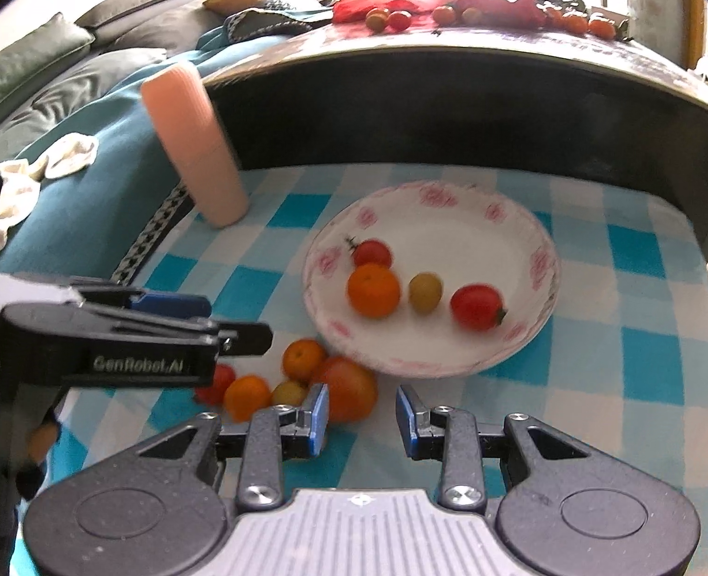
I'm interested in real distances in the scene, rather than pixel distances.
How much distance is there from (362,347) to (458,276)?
0.093 meters

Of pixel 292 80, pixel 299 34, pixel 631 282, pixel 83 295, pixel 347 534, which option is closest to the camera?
pixel 347 534

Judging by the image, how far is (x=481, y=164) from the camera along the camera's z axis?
0.324 metres

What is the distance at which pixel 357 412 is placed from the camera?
0.185 m

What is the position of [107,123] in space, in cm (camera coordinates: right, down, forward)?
(-31.0, -21.4, 31.7)

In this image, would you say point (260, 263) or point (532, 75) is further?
point (260, 263)

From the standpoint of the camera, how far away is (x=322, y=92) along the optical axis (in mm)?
316

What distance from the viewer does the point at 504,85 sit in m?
0.245

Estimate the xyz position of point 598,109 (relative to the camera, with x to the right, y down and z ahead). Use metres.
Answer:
(0.215, -0.164, 0.221)

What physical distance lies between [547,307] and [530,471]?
0.508ft

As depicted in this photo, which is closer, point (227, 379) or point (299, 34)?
point (227, 379)

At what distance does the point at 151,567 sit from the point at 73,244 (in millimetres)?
348

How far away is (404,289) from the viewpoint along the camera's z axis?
254 mm

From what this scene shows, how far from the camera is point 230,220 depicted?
1.201ft

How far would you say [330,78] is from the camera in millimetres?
298

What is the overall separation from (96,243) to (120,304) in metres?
0.175

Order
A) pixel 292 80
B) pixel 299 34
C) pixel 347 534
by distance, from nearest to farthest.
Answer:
pixel 347 534 → pixel 292 80 → pixel 299 34

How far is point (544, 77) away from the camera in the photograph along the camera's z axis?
222mm

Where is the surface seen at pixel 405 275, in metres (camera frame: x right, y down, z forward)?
(0.039, -0.010, 0.262)

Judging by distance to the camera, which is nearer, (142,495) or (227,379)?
(142,495)

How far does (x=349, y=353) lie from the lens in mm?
201

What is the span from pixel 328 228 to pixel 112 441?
26.5 centimetres

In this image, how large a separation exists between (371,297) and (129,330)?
0.498ft
